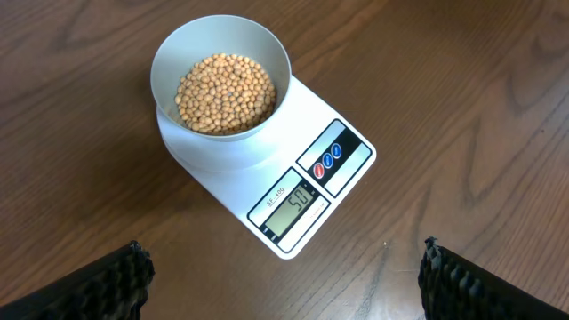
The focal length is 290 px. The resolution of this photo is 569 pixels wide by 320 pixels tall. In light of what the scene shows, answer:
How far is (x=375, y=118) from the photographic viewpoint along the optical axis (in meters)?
0.339

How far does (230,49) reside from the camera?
0.964 ft

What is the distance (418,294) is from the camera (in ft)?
0.950

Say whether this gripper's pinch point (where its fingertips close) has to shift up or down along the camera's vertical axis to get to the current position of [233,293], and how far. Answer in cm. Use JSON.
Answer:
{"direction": "down", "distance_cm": 9.5}

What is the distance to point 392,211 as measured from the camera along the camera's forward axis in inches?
12.24

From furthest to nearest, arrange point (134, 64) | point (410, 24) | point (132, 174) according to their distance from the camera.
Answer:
point (410, 24) > point (134, 64) > point (132, 174)

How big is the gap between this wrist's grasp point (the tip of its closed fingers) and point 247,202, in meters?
0.190

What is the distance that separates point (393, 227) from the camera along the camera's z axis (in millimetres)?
306

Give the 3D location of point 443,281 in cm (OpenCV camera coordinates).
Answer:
(4.7, 3.6, 8.6)

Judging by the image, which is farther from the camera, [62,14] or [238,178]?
[62,14]

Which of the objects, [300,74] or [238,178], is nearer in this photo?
[238,178]

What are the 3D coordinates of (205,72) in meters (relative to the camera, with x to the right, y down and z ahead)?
(-0.080, -0.087, 0.287)

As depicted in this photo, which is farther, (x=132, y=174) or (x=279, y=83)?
(x=132, y=174)

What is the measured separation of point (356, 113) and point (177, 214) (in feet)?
0.748

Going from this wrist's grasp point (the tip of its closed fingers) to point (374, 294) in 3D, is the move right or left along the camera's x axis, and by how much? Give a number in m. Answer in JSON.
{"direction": "right", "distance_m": 0.089}

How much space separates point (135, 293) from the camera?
9.2cm

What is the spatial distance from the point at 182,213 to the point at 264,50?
7.22 inches

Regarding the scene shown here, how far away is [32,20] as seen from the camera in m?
0.344

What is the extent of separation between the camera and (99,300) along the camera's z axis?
7.4 cm

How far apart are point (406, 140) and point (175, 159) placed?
0.261 meters

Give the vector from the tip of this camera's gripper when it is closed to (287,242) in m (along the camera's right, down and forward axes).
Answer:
(0.002, 0.046, 0.184)

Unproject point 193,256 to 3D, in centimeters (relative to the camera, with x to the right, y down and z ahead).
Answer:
(-9.2, 9.5, 28.5)

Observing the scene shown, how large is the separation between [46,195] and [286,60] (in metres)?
0.276

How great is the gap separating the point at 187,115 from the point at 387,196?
8.80 inches

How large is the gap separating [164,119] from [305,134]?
0.140 m

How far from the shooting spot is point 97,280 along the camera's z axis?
0.238 feet

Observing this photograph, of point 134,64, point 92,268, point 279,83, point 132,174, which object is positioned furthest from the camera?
point 134,64
